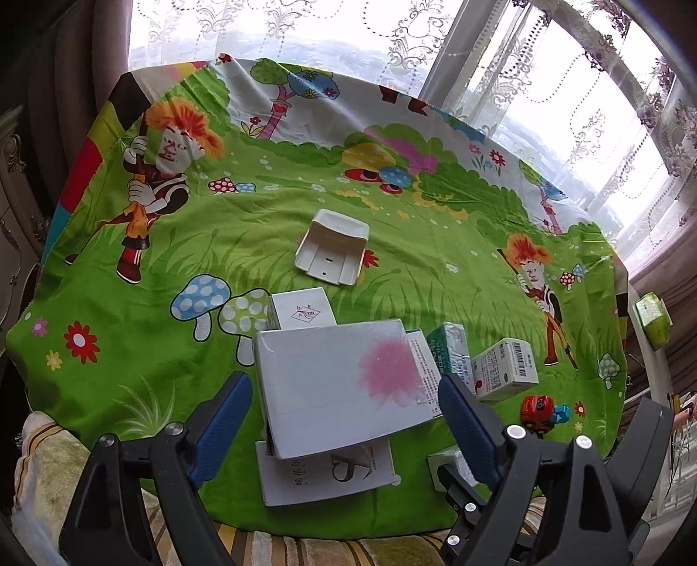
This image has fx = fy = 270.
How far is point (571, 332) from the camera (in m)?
0.34
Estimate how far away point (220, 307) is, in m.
0.20
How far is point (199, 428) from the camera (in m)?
0.07
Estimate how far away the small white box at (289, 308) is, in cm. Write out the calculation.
True size ≈ 4.5 cm
Opposite edges: (267, 311), (330, 305)
Apparent size = √((330 - 267)² + (311 - 305)²) = 63 px
Distance = focal length · true size / apparent size = 270 · 4.5 / 63 = 19.3 cm
